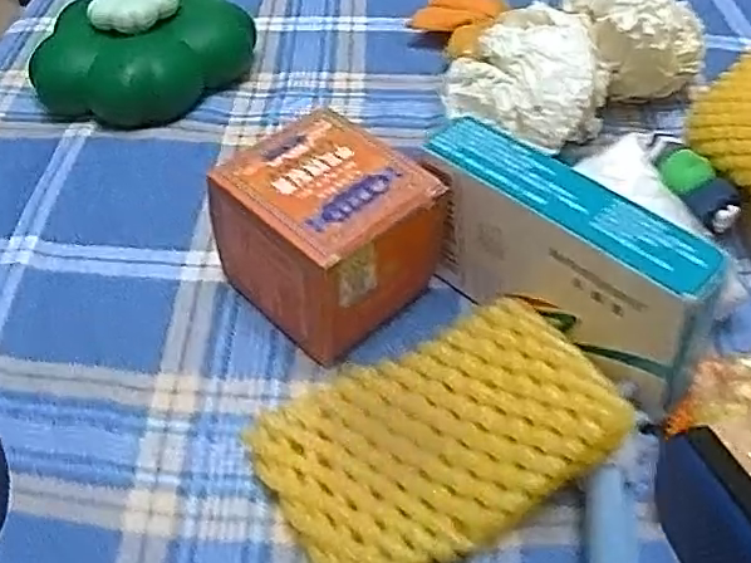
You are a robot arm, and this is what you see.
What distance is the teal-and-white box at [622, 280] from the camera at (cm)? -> 16.9 centimeters
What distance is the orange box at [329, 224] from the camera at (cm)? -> 19.3 centimeters
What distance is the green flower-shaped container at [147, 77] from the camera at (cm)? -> 28.6 centimeters
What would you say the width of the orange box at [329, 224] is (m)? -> 0.062 meters
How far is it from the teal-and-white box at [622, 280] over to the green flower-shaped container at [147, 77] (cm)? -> 19.2 centimeters
